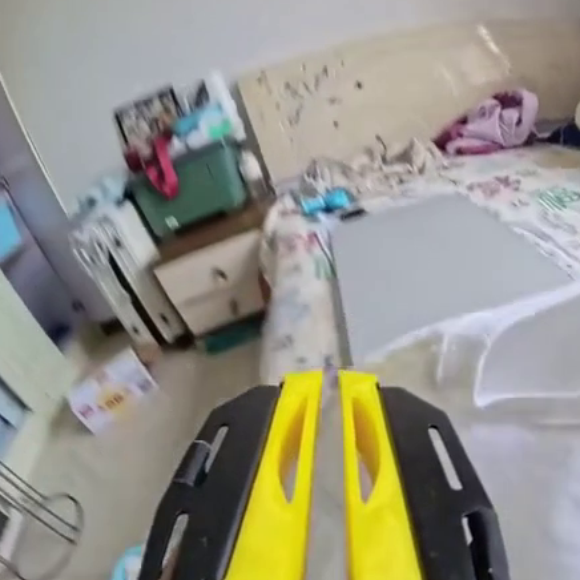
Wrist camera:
the surface at [17, 389] to the surface at [375, 403] dist (metres) = 2.0
the surface at [165, 375] to the surface at [172, 148] dist (metres) = 1.0
the surface at [278, 208] to the surface at [463, 197] dist (metres) = 0.7
less depth (the surface at [463, 197] vs the surface at [165, 375]) = surface at [463, 197]
distance from camera to the surface at [297, 192] (metres) = 1.5
depth at the surface at [172, 148] (metres) = 1.6
